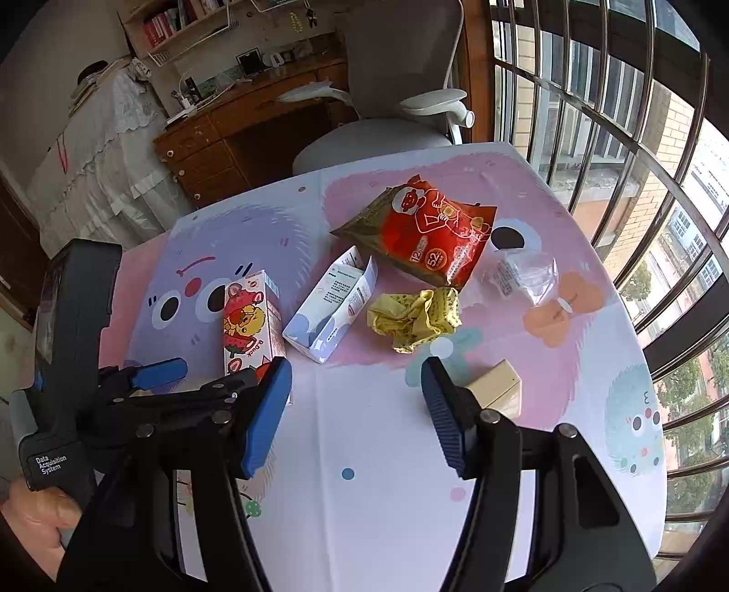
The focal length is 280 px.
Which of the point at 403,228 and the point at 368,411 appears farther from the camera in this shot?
the point at 403,228

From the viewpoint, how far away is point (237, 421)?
0.07 metres

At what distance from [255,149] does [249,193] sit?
1016mm

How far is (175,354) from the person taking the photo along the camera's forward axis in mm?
303

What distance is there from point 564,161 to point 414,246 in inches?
57.26

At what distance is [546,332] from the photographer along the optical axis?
222mm

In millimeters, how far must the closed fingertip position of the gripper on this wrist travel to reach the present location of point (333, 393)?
127

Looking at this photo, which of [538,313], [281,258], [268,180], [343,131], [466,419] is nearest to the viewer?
[466,419]

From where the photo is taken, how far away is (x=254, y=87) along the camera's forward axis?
0.96 meters

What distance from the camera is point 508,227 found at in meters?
0.30

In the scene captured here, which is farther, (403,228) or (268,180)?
(268,180)

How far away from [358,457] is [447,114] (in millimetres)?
906

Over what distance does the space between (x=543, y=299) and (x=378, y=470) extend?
226 mm

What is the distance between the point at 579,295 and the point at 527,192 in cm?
17.7

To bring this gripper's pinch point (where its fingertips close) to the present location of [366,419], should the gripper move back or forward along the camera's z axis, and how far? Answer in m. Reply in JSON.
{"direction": "forward", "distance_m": 0.091}

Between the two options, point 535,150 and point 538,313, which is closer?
point 538,313

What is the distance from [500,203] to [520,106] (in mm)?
808

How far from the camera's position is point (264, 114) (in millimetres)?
1065

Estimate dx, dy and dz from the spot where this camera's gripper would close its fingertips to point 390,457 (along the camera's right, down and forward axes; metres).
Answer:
(0.027, 0.102, 0.067)

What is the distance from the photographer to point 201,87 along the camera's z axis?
4.040 ft

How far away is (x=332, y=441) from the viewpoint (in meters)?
0.21

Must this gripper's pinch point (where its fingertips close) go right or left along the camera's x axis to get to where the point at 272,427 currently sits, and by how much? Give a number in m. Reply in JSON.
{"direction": "left", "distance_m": 0.030}

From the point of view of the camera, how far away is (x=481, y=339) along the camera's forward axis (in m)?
0.24

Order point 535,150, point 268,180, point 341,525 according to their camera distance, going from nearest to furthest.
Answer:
1. point 341,525
2. point 535,150
3. point 268,180

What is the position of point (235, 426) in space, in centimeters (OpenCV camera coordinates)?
(-3.6, 4.1, 7.0)

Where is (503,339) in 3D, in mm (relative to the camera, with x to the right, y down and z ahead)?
(136, 48, 231)

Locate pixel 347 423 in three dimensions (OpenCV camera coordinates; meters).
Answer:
(-0.008, 0.117, 0.221)
